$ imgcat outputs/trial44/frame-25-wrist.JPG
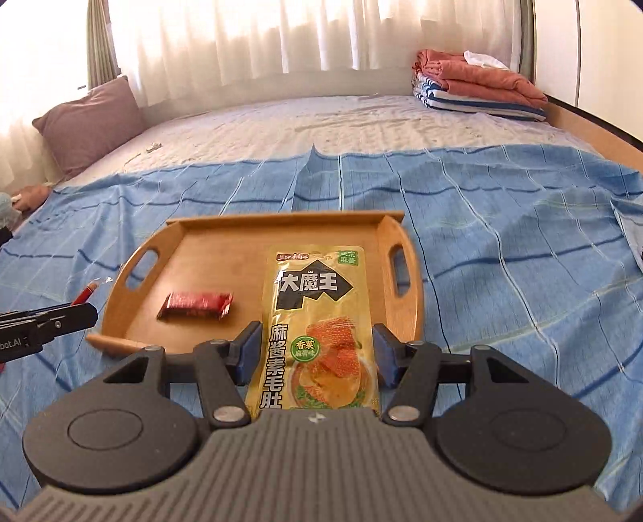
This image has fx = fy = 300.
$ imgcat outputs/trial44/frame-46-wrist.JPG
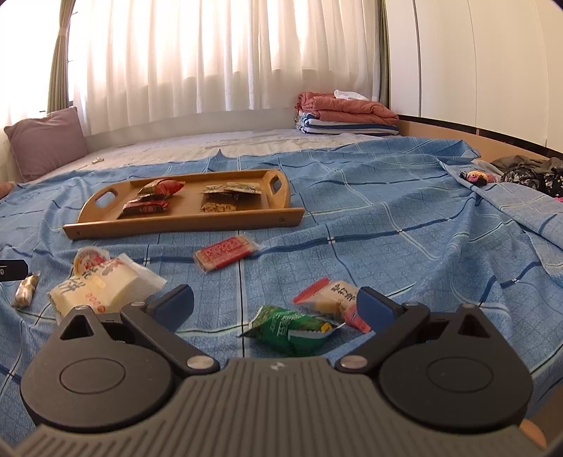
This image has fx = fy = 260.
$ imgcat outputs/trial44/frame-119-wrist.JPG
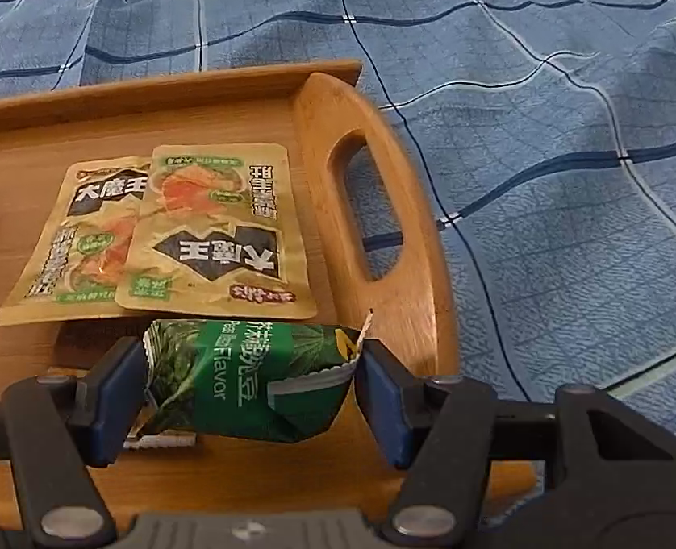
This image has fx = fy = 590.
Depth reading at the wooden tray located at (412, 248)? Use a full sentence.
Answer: From where the picture was taken, the wooden tray located at (412, 248) is about 202 millimeters away.
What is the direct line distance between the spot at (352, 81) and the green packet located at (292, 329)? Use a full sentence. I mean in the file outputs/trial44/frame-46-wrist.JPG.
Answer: Measured point to point, the spot at (352, 81) and the green packet located at (292, 329) are 1862 millimeters apart.
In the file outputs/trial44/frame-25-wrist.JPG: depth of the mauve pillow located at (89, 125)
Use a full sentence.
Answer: Seen from the camera, the mauve pillow located at (89, 125) lies at a depth of 1036 millimeters.
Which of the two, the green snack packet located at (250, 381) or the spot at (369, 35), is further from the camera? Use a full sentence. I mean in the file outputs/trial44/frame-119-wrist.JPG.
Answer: Of the green snack packet located at (250, 381) and the spot at (369, 35), the one with the larger depth is the spot at (369, 35).
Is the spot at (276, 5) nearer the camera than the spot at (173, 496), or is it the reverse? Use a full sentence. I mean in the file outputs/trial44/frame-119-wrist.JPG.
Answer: Comparing the spot at (276, 5) with the spot at (173, 496), the nearer to the camera is the spot at (173, 496).
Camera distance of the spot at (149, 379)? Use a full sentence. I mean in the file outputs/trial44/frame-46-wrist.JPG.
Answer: The distance between the camera and the spot at (149, 379) comes out to 46 millimeters.
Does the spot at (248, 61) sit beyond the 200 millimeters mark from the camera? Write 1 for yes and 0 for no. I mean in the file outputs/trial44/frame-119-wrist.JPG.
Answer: 1
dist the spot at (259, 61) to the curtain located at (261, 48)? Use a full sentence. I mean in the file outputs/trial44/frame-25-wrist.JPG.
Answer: The straight-line distance between the spot at (259, 61) and the curtain located at (261, 48) is 69 millimeters.
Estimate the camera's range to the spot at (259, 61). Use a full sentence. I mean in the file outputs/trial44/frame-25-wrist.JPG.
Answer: The spot at (259, 61) lies at roughly 1254 millimeters from the camera.
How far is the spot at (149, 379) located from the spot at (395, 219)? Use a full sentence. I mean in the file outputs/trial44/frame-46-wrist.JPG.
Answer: The distance from the spot at (149, 379) to the spot at (395, 219) is 363 millimeters.
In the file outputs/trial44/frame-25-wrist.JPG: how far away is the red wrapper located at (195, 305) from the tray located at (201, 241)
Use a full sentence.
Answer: In the real scene, the tray located at (201, 241) and the red wrapper located at (195, 305) are separated by 152 millimeters, point to point.
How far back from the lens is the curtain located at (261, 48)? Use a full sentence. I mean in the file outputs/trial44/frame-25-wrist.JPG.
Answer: Along the camera's viewing axis, the curtain located at (261, 48) is 1209 millimeters out.
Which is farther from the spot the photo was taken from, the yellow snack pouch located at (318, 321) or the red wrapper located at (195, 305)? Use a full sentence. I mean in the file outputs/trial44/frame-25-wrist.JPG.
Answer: Measured from the camera, the farther of the yellow snack pouch located at (318, 321) and the red wrapper located at (195, 305) is the red wrapper.
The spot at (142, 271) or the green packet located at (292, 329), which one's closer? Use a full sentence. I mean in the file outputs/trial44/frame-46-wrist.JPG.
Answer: Comparing the green packet located at (292, 329) with the spot at (142, 271), the nearer to the camera is the green packet located at (292, 329).
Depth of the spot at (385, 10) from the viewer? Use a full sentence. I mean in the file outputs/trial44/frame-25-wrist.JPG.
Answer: The camera is separated from the spot at (385, 10) by 1051 millimeters.
